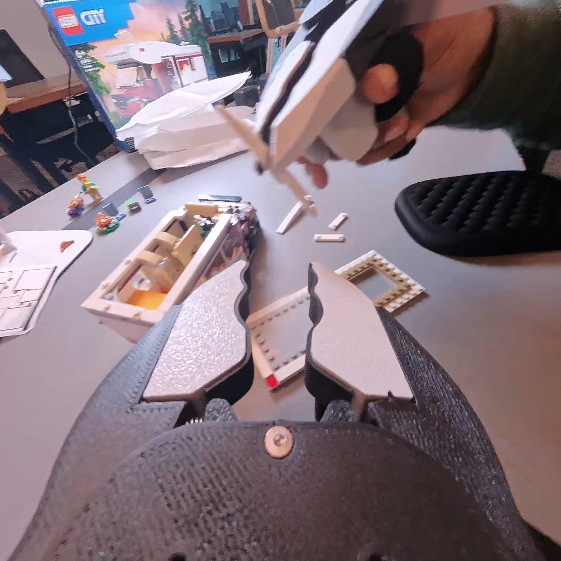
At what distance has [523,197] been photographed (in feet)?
0.824

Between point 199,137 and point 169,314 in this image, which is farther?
point 199,137

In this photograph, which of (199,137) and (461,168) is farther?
(199,137)

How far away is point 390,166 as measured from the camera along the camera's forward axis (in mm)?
364

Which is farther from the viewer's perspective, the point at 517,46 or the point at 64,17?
the point at 64,17

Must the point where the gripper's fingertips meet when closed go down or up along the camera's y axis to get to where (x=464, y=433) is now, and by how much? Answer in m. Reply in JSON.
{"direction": "down", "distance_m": 0.045}

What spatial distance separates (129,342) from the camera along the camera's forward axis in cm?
21.4

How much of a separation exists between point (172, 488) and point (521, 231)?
1.040 ft

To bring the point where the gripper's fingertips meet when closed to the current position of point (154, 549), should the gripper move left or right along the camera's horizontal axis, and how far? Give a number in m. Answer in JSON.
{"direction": "left", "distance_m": 0.020}

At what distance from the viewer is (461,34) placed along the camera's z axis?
0.140 metres

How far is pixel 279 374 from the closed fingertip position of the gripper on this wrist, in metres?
0.085

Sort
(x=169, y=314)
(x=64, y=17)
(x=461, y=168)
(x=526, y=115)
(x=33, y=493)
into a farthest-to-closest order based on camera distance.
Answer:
1. (x=64, y=17)
2. (x=461, y=168)
3. (x=526, y=115)
4. (x=33, y=493)
5. (x=169, y=314)

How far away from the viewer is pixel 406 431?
0.056 meters

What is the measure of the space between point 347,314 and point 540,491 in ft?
0.508

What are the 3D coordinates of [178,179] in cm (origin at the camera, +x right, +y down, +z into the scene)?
(-18.2, -18.1, 42.1)

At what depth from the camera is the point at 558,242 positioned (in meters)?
0.221

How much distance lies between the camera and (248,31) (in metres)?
2.614

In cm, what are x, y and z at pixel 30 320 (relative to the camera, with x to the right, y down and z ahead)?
(-25.7, 4.1, 24.2)

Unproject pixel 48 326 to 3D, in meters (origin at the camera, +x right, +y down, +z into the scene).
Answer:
(-0.233, 0.046, 0.236)

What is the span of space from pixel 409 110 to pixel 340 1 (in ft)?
0.265

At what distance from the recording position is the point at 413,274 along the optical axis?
0.228 m

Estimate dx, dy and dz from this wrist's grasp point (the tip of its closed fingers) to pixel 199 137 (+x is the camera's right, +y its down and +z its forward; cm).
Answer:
(-15.6, -26.7, 31.1)

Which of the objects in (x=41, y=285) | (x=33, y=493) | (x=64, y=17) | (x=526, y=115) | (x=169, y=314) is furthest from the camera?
(x=64, y=17)

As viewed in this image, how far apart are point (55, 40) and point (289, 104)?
2.007 feet

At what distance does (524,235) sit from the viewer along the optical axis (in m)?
0.221

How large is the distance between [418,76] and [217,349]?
0.165 metres

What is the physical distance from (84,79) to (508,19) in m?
0.634
